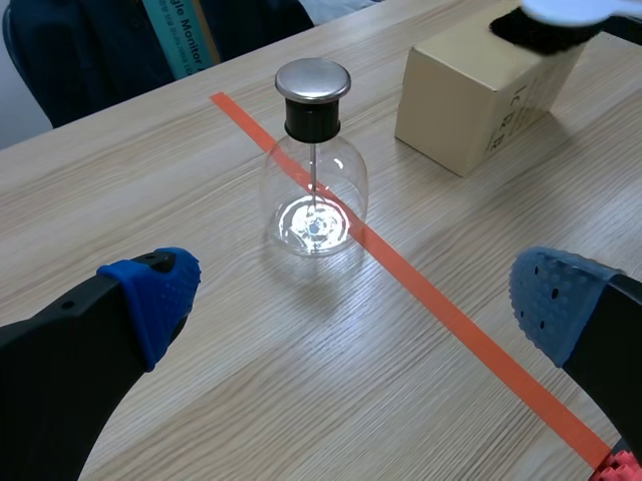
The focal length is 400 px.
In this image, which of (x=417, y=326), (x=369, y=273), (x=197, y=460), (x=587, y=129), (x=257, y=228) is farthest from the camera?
(x=587, y=129)

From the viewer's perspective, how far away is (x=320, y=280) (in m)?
0.343

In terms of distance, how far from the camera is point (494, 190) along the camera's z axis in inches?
15.76

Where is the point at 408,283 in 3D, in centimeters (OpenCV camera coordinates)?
(7.3, 2.9, 34.0)

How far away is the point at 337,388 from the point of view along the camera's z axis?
0.290 meters

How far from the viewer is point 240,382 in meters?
0.294

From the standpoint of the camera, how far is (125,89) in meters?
0.523

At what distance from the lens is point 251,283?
34.2 centimetres

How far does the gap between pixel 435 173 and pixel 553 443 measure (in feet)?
0.860

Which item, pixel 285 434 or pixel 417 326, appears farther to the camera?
pixel 417 326

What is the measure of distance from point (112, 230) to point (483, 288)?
345mm

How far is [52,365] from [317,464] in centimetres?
23.5

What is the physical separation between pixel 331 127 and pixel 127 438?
25.9 cm

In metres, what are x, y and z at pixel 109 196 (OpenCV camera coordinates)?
(-0.220, -0.054, 0.403)

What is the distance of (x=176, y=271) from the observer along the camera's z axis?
9.8cm

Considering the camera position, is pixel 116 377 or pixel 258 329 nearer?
pixel 116 377

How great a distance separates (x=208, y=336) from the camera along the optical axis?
1.035 feet

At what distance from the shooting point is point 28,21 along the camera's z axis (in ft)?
1.616

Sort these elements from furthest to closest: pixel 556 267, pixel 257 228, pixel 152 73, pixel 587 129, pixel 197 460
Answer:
pixel 152 73, pixel 587 129, pixel 257 228, pixel 197 460, pixel 556 267

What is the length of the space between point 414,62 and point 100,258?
0.345 m

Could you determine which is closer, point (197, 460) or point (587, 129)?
point (197, 460)

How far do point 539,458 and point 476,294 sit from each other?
12.6 centimetres

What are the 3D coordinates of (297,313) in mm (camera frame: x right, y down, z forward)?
(-22, 53, 326)
